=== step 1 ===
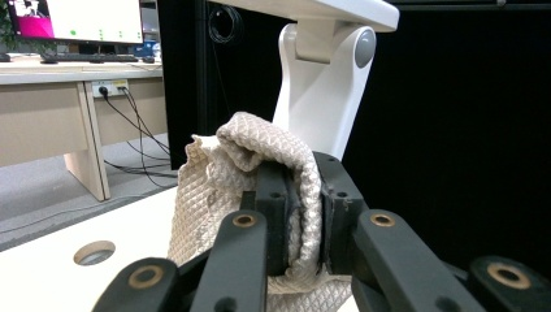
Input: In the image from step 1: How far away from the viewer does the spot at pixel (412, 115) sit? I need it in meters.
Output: 0.92 meters
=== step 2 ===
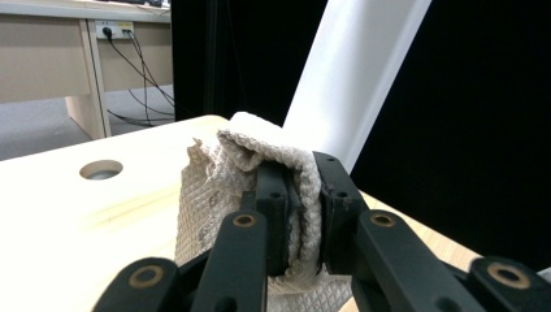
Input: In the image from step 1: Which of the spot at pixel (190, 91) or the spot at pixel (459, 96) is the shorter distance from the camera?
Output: The spot at pixel (459, 96)
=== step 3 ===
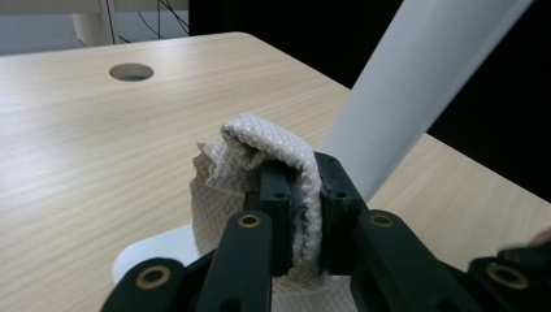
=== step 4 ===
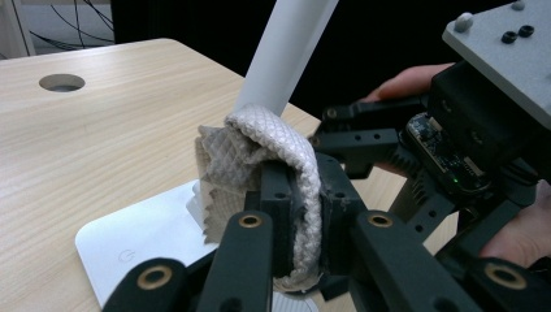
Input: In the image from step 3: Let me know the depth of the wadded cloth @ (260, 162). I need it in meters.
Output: 0.10 meters
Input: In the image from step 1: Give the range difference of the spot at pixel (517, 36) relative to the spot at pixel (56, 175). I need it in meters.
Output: -1.11 meters
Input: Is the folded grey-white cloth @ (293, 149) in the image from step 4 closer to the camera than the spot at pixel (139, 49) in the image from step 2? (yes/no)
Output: Yes
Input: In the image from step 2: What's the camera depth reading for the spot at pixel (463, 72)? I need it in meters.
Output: 0.83 meters
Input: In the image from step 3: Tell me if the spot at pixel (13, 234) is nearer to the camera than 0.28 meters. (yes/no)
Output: Yes
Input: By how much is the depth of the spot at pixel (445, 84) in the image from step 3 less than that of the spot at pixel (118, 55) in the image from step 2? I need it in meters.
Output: 1.31 meters
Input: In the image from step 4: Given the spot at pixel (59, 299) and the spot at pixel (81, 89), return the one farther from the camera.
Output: The spot at pixel (81, 89)
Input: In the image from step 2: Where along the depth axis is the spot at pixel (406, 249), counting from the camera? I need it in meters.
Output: 0.06 meters
